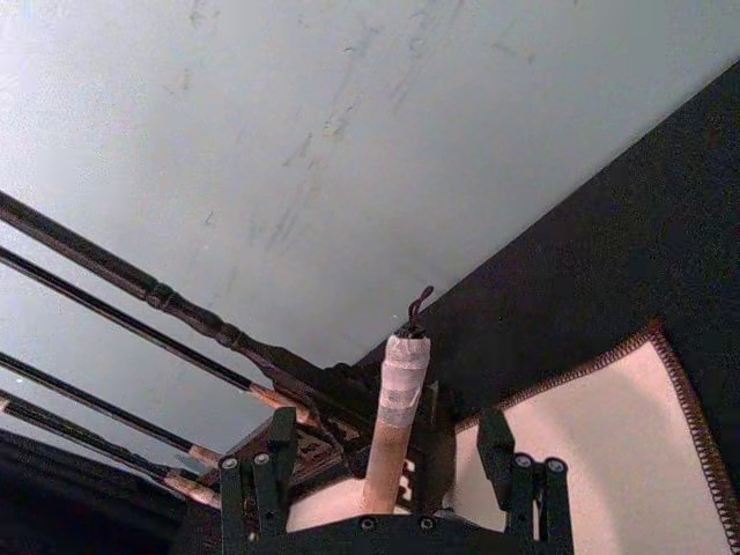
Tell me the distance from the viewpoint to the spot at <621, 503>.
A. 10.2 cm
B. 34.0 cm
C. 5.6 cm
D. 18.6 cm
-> D
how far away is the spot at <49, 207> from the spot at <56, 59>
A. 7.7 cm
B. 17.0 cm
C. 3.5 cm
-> B
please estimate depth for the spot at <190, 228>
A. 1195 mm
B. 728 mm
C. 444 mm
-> C
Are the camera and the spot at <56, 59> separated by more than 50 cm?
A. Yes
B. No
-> B
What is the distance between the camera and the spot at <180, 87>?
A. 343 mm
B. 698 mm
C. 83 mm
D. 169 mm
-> A
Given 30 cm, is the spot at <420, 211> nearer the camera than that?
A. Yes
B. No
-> B
